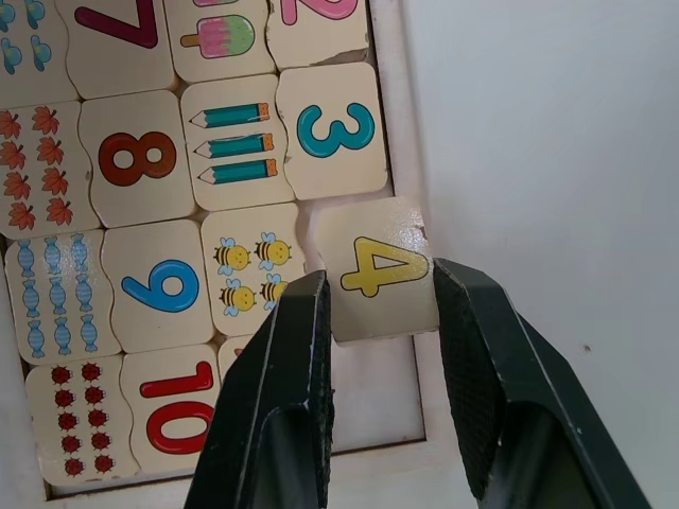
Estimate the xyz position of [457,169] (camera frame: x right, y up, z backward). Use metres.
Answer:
(0.035, 0.024, -0.117)

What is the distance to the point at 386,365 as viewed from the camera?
0.12 m

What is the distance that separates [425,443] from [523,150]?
0.09 metres

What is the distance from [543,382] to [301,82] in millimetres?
93

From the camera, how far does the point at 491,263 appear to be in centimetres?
11.9

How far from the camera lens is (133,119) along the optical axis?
11.3 cm

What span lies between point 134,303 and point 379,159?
0.262ft

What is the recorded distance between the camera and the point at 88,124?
11.3cm

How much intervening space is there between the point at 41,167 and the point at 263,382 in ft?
0.32

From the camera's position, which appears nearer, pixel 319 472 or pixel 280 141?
pixel 319 472

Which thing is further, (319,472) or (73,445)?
(73,445)

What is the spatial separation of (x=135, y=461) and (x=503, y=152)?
0.14 meters

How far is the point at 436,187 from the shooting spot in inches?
4.63

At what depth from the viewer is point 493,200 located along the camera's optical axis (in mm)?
118

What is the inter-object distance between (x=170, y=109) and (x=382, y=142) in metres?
0.06

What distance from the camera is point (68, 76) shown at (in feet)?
0.37

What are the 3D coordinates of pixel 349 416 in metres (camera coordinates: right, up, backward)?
(0.004, -0.048, -0.121)

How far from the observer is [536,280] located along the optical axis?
12.0cm

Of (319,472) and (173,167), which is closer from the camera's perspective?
(319,472)

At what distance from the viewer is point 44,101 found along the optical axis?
112mm

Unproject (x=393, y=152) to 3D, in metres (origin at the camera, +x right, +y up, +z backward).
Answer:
(0.016, 0.028, -0.117)
